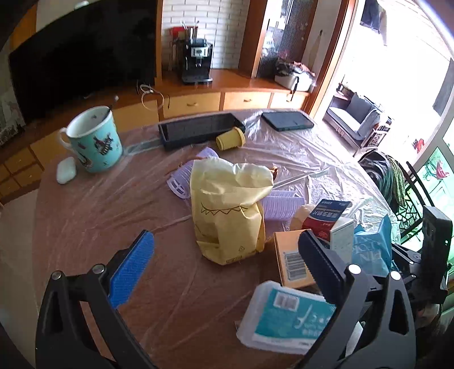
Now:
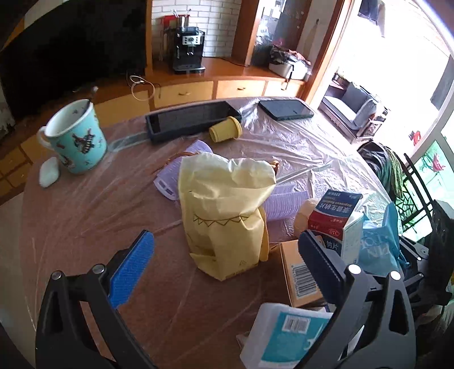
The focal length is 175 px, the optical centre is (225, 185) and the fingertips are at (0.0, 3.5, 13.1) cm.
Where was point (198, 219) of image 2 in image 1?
[205, 210]
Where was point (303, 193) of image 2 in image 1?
[299, 199]
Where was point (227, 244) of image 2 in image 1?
[229, 232]
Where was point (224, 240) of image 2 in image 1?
[226, 229]
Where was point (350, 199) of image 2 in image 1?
[340, 206]
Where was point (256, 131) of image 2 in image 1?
[259, 140]
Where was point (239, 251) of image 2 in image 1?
[237, 238]
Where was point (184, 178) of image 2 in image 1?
[195, 177]
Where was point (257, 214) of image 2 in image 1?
[255, 208]
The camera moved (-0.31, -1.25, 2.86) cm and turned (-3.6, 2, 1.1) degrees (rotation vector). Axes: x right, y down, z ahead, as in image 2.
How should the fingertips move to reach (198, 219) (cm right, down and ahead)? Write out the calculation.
In image 1: (205, 210)
Lens distortion: small
Corrected for the turn = (205, 210) rotated by (3.6, -2, -1.1) degrees = (199, 199)
Shift in y = 199 − 219 = -20 px
Pixels from centre = 199 − 185 = 14 px
Depth = (focal length × move down − pixels from centre × move ahead) ÷ shift = (175 × (-1.25) − 14 × 2.86) ÷ (-20) = (-218.75 − 40.04) ÷ (-20) = -258.79 ÷ (-20) = 12.9 cm
Right of the camera = (x − centre x) × depth ÷ focal length = (198 − 225) × 12.9 ÷ 175 = -2.0 cm
Down from the camera = (y − centre y) × depth ÷ focal length = (219 − 185) × 12.9 ÷ 175 = 2.5 cm
From the fingertips = (right, down, depth) − fingertips = (-2.0, 2.5, 12.9) − (0.0, 3.5, 13.1) = (-2.0, -1.0, -0.2) cm
Between the fingers? yes
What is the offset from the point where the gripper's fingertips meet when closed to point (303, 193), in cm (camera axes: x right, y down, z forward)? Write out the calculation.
In image 1: (299, 199)
Lens distortion: too large to triangulate
Depth ≈ 20.1 cm
Right of the camera ≈ 9.7 cm
Down from the camera ≈ 1.0 cm
From the fingertips = (right, down, depth) − fingertips = (9.7, 1.0, 20.1) − (0.0, 3.5, 13.1) = (9.7, -2.5, 7.0) cm
Between the fingers? no
